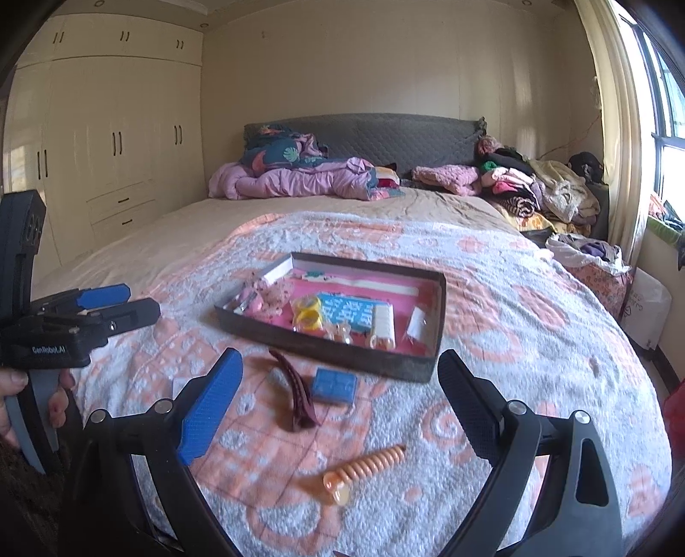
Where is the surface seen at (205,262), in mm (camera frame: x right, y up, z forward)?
(-335, 48, 595)

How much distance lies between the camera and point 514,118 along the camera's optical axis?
5.281 feet

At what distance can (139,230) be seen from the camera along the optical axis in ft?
3.38

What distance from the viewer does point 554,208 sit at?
3.913 feet

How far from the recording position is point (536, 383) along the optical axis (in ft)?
0.76

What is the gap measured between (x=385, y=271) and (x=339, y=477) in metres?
0.36

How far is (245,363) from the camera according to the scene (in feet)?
0.96

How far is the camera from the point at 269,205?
1.27 m

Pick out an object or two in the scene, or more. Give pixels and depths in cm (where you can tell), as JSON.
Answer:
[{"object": "small blue packet", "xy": [334, 387], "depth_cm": 24.4}, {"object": "dark red hair clip", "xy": [296, 400], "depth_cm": 22.9}, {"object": "shallow dark box", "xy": [325, 342], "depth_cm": 28.6}, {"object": "orange spiral hair tie", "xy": [364, 469]}, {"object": "wardrobe", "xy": [107, 142]}]

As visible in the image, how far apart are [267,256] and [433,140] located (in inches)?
71.81

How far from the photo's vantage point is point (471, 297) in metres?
0.42

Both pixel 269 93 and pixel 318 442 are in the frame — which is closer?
pixel 318 442

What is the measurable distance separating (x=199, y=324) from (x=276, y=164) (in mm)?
1345

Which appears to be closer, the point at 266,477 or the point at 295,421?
the point at 266,477

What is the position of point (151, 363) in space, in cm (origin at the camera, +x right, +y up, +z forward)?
(-25.2, -10.9, 27.3)

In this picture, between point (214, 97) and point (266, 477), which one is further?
point (214, 97)

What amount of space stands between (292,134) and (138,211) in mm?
1613

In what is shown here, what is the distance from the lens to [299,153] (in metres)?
1.48
